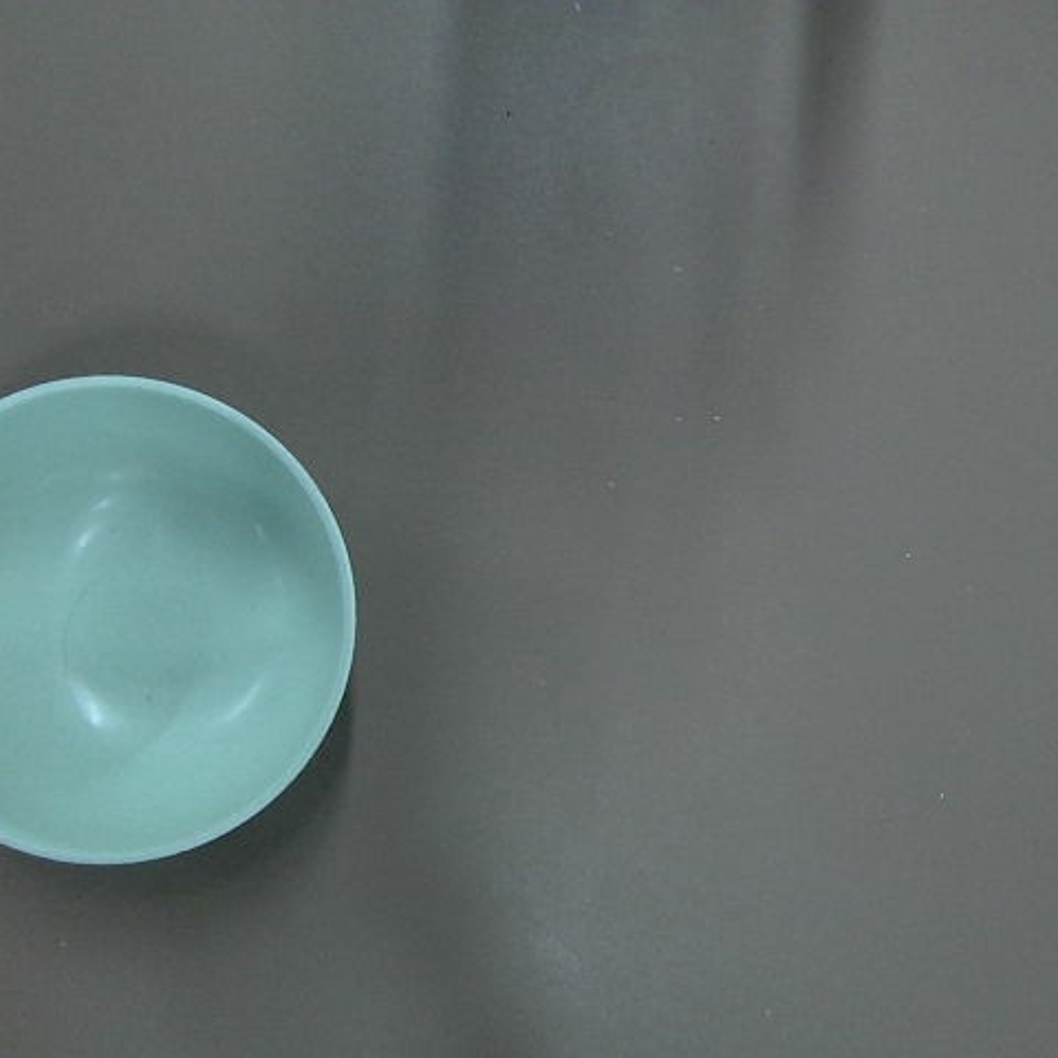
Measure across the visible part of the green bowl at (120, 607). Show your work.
Real size ~ 13.6 cm
Edge pixels: (115, 378), (115, 860)
Size in the image = 860 - 378 = 482 px
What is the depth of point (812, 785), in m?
0.351
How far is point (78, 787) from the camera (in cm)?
31.0
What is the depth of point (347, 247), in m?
0.342
